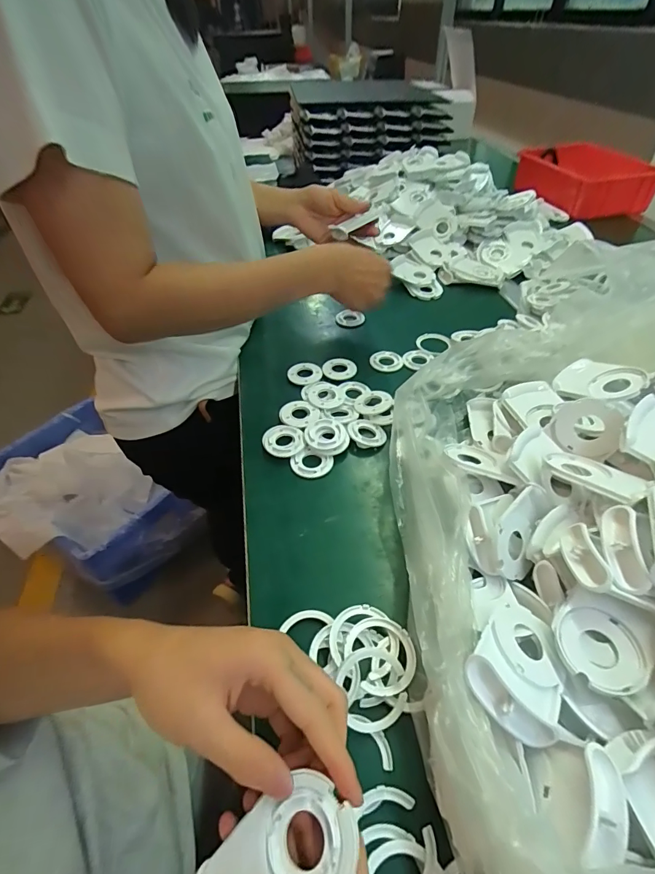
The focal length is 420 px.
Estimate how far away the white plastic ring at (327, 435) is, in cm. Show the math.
Endpoints: (304, 437), (349, 437)
Real span ≈ 4.9 cm
Span in pixels = 349 - 304 = 45 px
Depth = focal length × real span / span in pixels = 420 × 4.9 / 45 = 45.7 cm
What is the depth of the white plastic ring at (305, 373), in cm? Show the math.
Endpoints: (286, 374), (322, 374)
Real span ≈ 4.7 cm
Span in pixels = 322 - 286 = 36 px
Depth = focal length × real span / span in pixels = 420 × 4.7 / 36 = 54.8 cm
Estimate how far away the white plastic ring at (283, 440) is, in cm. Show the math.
Endpoints: (262, 442), (304, 442)
Real span ≈ 4.6 cm
Span in pixels = 304 - 262 = 42 px
Depth = focal length × real span / span in pixels = 420 × 4.6 / 42 = 46.0 cm
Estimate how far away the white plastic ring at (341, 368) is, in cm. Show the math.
Endpoints: (321, 370), (357, 370)
Real span ≈ 4.7 cm
Span in pixels = 357 - 321 = 36 px
Depth = focal length × real span / span in pixels = 420 × 4.7 / 36 = 54.8 cm
